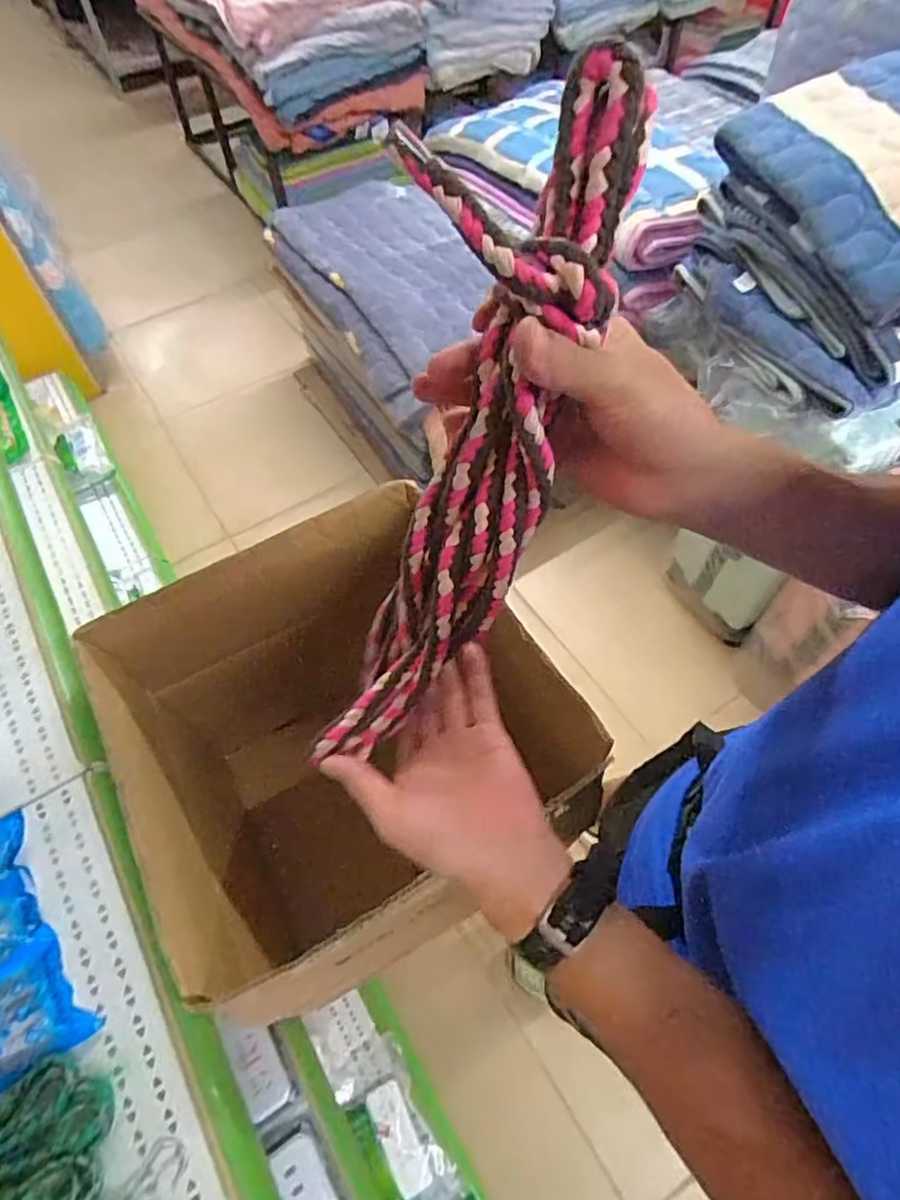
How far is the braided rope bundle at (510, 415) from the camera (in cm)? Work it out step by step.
Endpoints: (629, 44), (318, 761)
True span ≈ 42.1 cm
Span in pixels = sqrt((629 - 318)^2 + (761 - 44)^2) = 782 px
Focal length ≈ 630 px
Distance = focal length * true span / span in pixels = 630 * 42.1 / 782 = 33.9 cm
